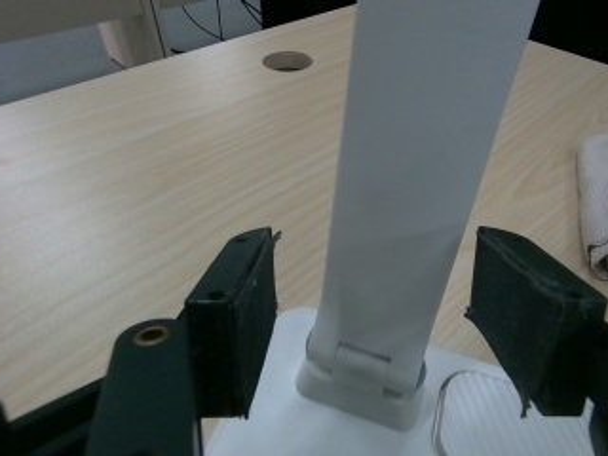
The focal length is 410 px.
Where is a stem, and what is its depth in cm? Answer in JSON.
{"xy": [424, 141], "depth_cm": 10.9}
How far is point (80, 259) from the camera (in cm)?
22.0
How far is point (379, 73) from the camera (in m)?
0.104
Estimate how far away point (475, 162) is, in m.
0.109
